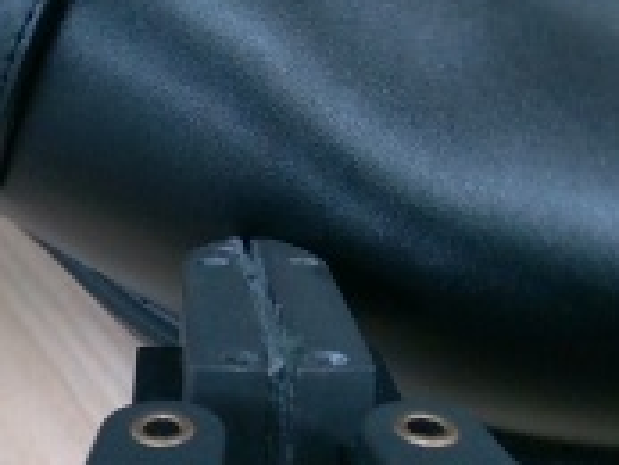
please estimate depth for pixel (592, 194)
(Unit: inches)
Approximately 3.7 in.

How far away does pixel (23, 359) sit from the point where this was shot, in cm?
15.5 cm from the camera.

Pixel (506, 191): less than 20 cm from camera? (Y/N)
Y.

